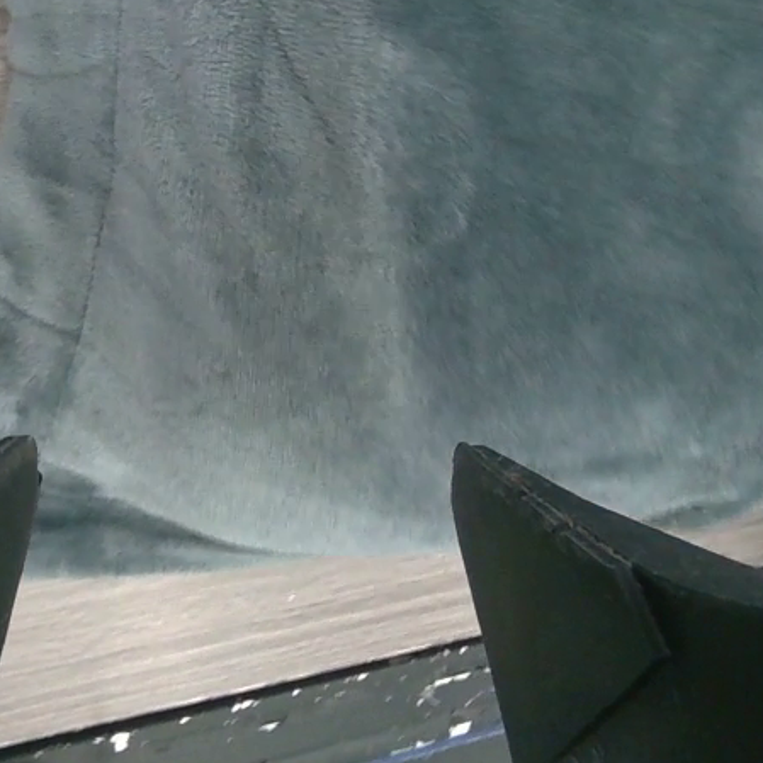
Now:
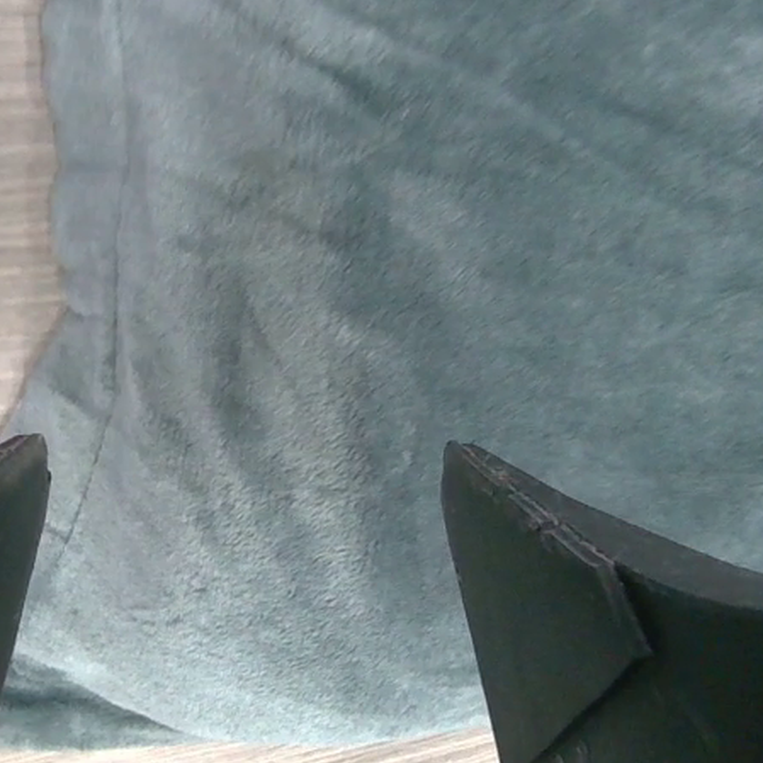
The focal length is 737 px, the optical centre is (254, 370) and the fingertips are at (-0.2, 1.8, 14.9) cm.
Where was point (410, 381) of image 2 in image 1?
[467, 120]
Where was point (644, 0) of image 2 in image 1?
out of view
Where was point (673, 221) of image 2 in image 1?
out of view
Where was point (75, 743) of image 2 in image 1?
[110, 565]
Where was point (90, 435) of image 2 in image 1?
[89, 215]
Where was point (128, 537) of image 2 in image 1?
[143, 324]
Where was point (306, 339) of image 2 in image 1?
[339, 62]
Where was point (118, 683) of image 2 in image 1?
[146, 484]
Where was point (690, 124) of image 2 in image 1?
out of view
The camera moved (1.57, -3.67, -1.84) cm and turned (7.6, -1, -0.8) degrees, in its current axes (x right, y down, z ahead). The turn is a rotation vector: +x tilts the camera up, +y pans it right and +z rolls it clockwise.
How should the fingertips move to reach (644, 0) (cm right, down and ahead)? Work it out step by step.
Same point in image 1: out of view, so can't triangulate
Estimated depth ≈ 19.6 cm
Right of the camera ≈ 10.5 cm
Down from the camera ≈ -10.0 cm
Offset = (right, down, depth) - fingertips = (10.5, -10.0, 19.6) - (-0.2, 1.8, 14.9) = (10.7, -11.8, 4.7) cm
Between the fingers? no
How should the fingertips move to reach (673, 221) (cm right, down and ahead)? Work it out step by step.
Same point in image 1: out of view, so can't triangulate
Estimated depth ≈ 21.5 cm
Right of the camera ≈ 12.4 cm
Down from the camera ≈ -4.4 cm
Offset = (right, down, depth) - fingertips = (12.4, -4.4, 21.5) - (-0.2, 1.8, 14.9) = (12.6, -6.2, 6.6) cm
Between the fingers? no
